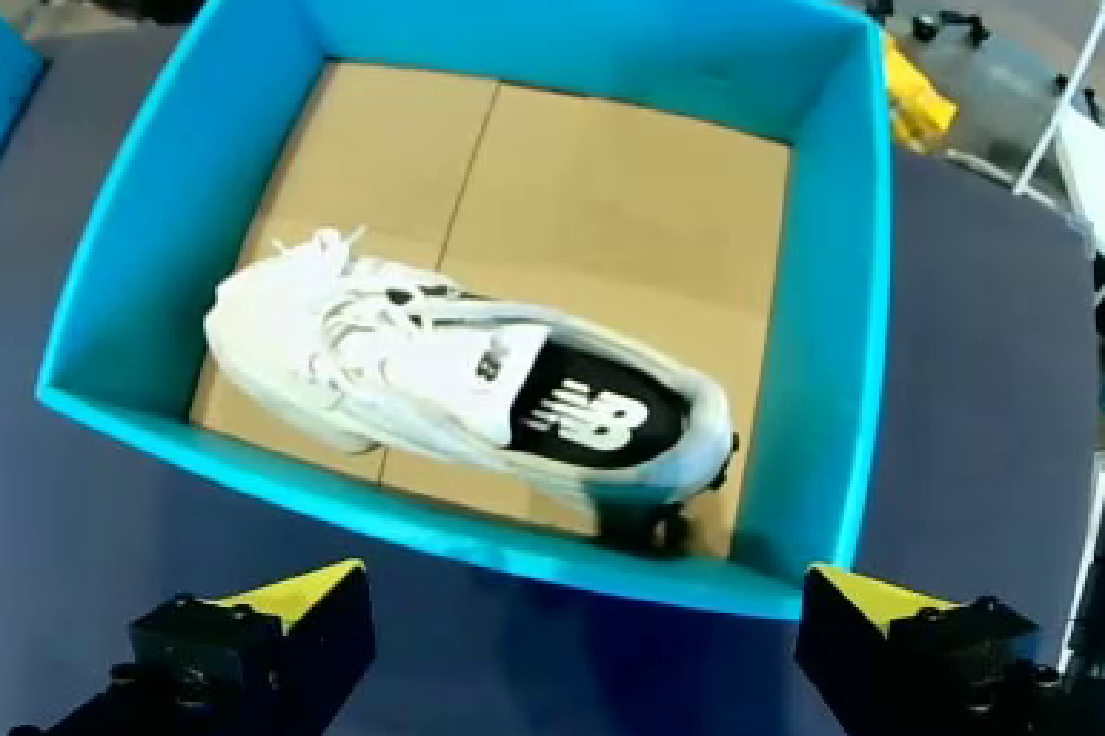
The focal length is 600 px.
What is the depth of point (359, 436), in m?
0.30
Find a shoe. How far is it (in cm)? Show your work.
Position in the image: (370, 353)
Edge pixels: (441, 459), (501, 301)
Span in pixels = √((501 − 441)² + (459 − 301)²) = 169 px
Actual span ≈ 7.2 cm
Distance = focal length × actual span / span in pixels = 600 × 7.2 / 169 = 25.6 cm
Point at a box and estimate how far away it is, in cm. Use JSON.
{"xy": [594, 21], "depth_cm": 32.1}
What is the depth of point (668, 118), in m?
0.39
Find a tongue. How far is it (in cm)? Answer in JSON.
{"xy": [468, 368], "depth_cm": 24.3}
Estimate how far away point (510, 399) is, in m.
0.23
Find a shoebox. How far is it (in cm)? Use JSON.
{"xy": [651, 81], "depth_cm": 36.7}
